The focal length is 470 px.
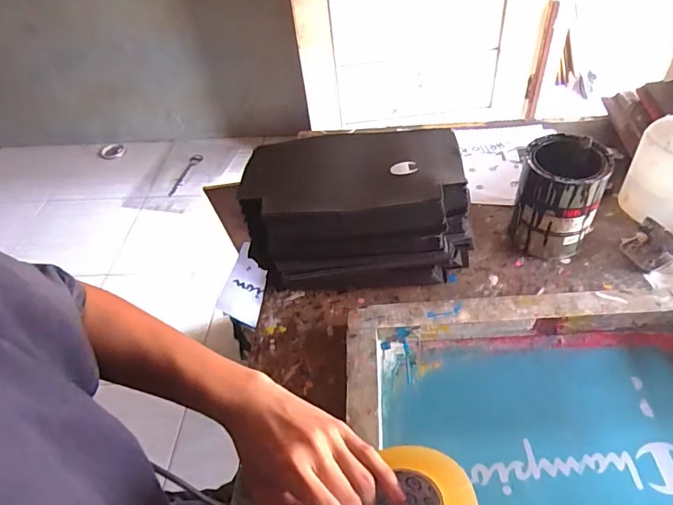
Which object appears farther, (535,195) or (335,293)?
(335,293)

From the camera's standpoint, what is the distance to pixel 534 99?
169.8 cm

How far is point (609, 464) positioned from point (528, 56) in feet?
4.896

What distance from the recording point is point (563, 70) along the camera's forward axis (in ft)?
6.421

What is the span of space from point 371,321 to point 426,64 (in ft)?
4.245

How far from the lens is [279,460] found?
1.091ft

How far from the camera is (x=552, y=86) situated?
6.533 feet

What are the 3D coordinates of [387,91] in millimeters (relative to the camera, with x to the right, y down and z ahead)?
(187, -584, 1691)

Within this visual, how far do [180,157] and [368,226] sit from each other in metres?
1.549

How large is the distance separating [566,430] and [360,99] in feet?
4.947

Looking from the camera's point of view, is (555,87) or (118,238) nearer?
(118,238)

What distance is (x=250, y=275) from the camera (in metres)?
1.195

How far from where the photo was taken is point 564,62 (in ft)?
6.343

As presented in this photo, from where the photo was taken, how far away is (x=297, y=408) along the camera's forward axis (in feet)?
1.274

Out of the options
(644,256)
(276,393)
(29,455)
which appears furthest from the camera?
(644,256)

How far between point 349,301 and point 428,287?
0.112 metres

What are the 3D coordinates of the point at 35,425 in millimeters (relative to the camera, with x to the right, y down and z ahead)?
(-160, 92, 265)

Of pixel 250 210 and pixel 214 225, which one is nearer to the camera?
pixel 250 210

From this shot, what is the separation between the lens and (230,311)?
1127mm

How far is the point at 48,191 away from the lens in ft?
6.180

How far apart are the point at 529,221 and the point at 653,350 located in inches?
8.78

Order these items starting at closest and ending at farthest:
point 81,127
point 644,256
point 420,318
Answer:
point 420,318
point 644,256
point 81,127

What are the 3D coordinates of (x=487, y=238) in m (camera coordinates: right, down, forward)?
(0.234, -0.021, 0.705)
